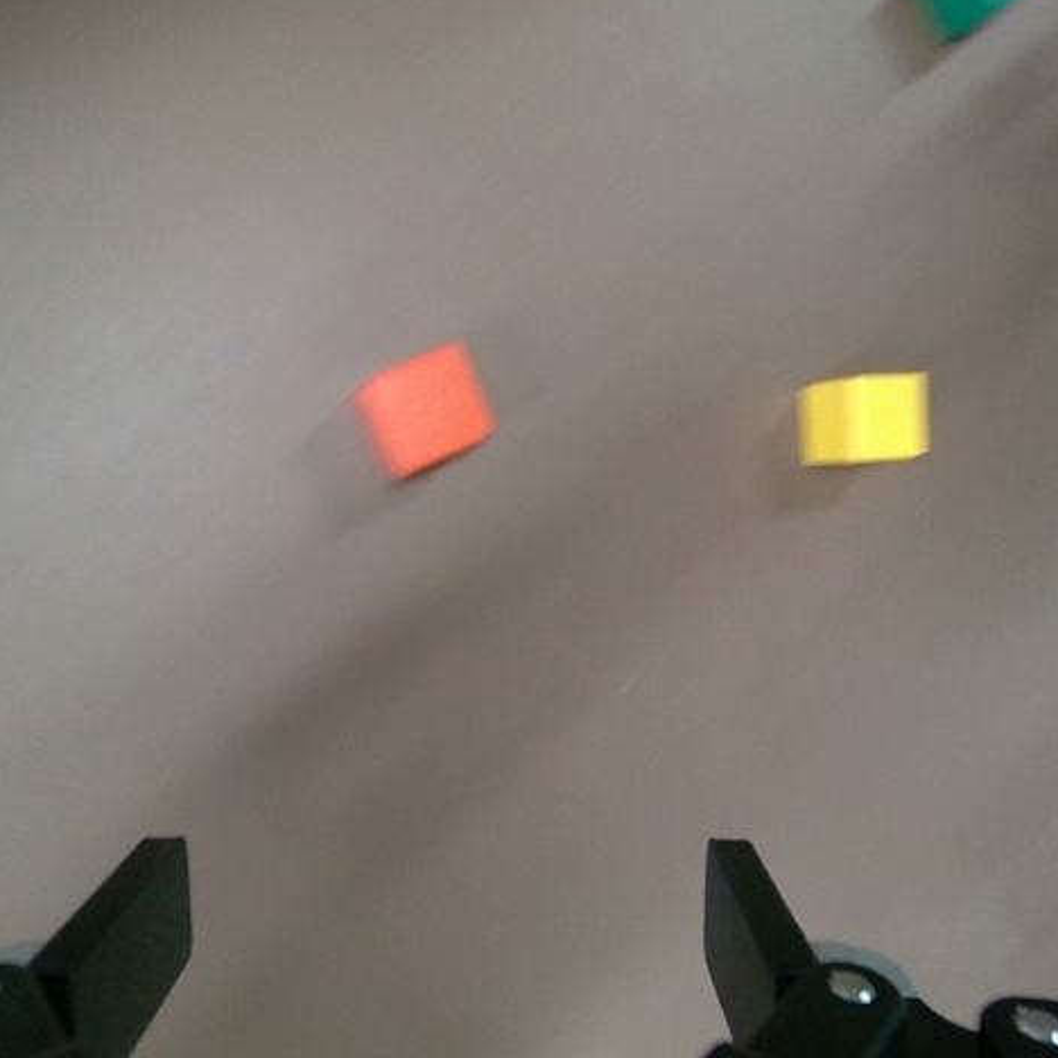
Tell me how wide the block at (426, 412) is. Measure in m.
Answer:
For the block at (426, 412), the width is 0.060 m.
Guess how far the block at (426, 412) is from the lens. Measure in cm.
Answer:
Relative to the camera, the block at (426, 412) sits at a depth of 44.1 cm.
